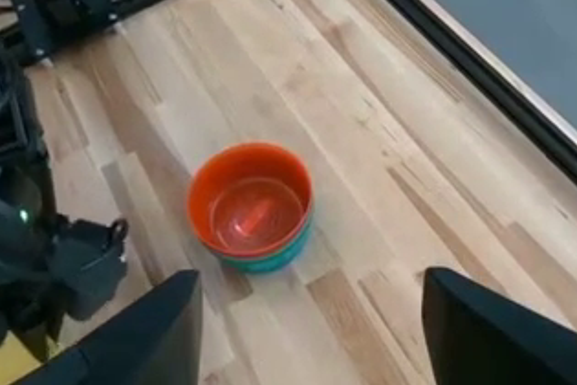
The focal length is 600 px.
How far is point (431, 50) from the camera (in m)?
0.70
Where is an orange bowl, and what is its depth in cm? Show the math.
Pixel: (250, 191)
Edge pixels: (187, 201), (312, 201)
Span in pixels = 312 - 187 = 125 px
Physical span: about 12.4 cm
Distance = focal length * physical span / span in pixels = 600 * 12.4 / 125 = 59.5 cm
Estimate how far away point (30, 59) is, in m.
0.81
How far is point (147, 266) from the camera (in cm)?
61.7
